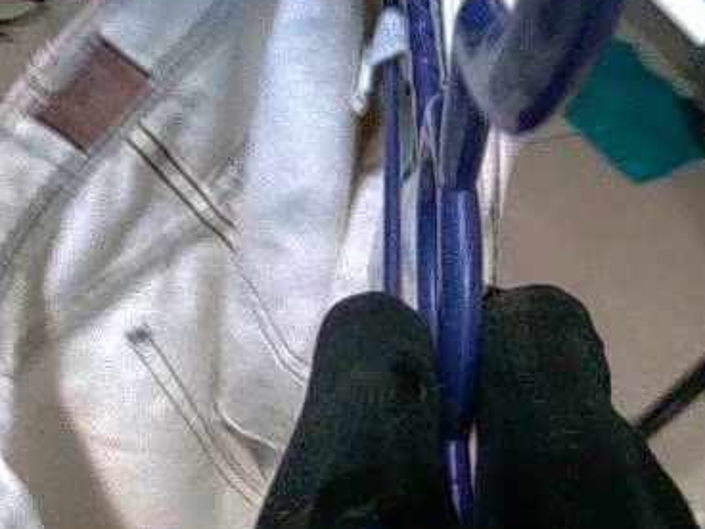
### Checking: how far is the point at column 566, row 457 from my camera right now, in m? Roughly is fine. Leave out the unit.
0.07

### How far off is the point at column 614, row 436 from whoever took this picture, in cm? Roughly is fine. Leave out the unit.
7

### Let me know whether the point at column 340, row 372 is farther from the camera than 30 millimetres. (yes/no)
yes

